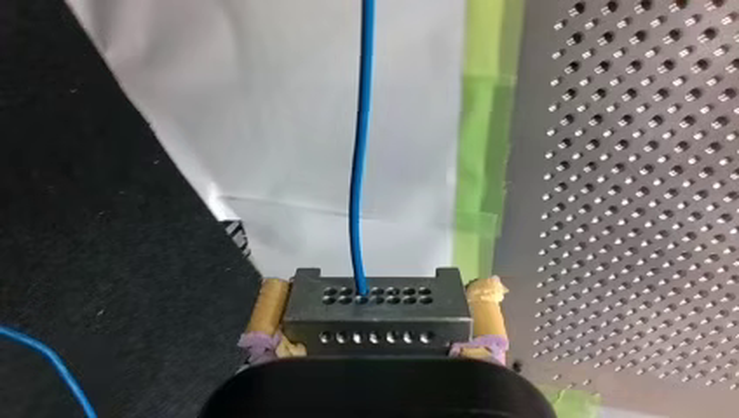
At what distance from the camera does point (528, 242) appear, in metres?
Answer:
0.48 metres
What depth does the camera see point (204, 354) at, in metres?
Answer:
0.59 metres
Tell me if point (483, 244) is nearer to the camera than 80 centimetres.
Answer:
Yes
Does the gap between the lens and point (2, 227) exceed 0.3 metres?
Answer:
Yes
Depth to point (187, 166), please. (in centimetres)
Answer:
59 centimetres
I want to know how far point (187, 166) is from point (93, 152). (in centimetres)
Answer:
10 centimetres
